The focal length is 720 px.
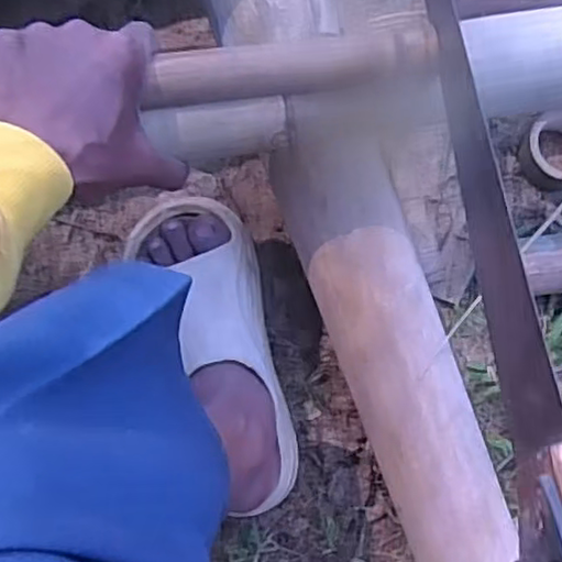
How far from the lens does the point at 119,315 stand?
33.7 cm

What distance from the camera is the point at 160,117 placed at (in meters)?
0.431

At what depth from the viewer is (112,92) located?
396 millimetres

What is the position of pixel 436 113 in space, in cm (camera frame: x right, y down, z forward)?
(9.5, -10.1, 43.3)

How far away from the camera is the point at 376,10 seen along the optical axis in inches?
25.51

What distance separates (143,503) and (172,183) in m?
0.220

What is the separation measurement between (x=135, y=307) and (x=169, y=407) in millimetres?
58

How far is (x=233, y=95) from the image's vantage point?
1.391ft

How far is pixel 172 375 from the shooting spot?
1.278ft

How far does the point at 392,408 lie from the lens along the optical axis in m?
0.540

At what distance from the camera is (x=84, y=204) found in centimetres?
63.6

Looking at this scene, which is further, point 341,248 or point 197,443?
point 341,248

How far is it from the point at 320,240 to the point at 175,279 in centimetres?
17.2

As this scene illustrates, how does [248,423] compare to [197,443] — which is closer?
[197,443]

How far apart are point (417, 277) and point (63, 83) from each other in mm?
281

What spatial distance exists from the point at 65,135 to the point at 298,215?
20.8 cm

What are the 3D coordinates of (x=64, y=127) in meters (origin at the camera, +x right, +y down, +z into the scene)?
(-0.108, -0.077, 0.383)

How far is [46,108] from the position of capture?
1.267 ft

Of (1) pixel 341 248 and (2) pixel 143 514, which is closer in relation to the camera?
(2) pixel 143 514

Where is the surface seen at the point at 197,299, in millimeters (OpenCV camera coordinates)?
(-61, 15, 557)

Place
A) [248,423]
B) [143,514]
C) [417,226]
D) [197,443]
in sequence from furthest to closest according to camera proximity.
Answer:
[417,226] > [248,423] > [197,443] > [143,514]

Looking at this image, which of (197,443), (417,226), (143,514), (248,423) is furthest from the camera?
(417,226)
